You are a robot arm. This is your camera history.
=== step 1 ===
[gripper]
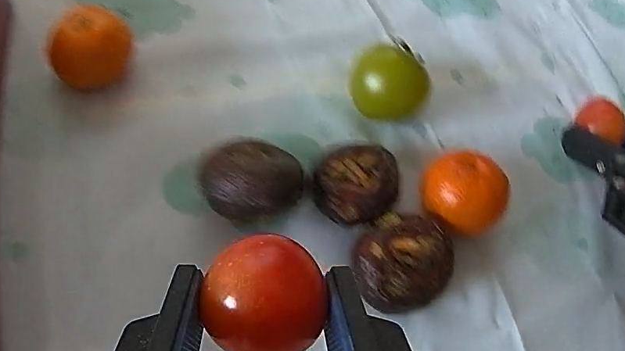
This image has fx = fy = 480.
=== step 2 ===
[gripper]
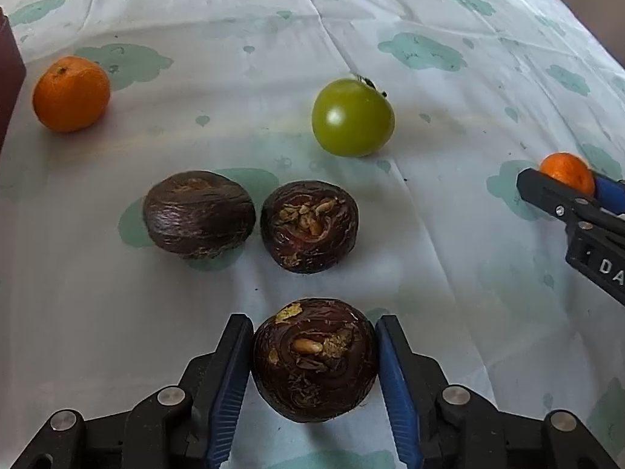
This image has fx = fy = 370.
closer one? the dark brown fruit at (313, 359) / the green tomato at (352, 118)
The dark brown fruit is nearer.
